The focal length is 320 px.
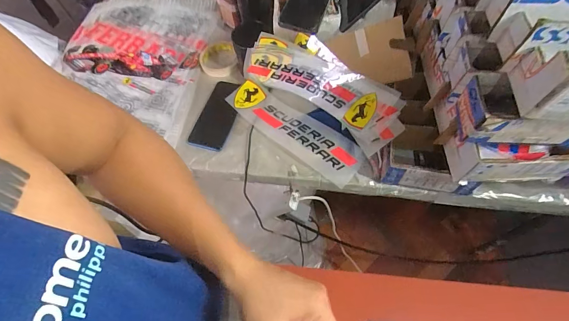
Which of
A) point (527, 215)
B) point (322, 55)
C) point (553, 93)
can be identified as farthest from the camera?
point (527, 215)

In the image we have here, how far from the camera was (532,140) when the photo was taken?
435 millimetres

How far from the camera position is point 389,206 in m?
1.402

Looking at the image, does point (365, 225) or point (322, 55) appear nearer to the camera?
point (322, 55)

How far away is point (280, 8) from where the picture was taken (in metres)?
0.692

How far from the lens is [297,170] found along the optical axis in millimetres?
638

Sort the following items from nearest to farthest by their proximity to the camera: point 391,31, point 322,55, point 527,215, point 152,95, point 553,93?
point 553,93
point 391,31
point 322,55
point 152,95
point 527,215

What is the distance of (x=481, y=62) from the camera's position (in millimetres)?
476

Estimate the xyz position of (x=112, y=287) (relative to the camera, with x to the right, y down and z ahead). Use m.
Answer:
(-0.109, 0.081, 0.207)

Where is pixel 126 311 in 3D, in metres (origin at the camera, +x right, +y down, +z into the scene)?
(-0.105, 0.101, 0.217)

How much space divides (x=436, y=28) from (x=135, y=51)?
686mm

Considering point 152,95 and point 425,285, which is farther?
point 152,95

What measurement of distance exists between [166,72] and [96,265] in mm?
668

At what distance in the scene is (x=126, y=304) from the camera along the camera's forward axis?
0.217 meters

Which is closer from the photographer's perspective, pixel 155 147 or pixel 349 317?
pixel 155 147

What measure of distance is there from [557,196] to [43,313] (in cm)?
73.9

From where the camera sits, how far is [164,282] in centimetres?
26.6

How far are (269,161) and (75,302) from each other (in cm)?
48.9

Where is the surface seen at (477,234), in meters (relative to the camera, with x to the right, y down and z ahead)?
(0.817, 0.310, 1.373)

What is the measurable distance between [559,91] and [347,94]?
1.213 feet

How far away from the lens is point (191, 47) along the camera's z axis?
31.33 inches

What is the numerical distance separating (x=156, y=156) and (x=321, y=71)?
441mm

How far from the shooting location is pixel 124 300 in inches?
8.48
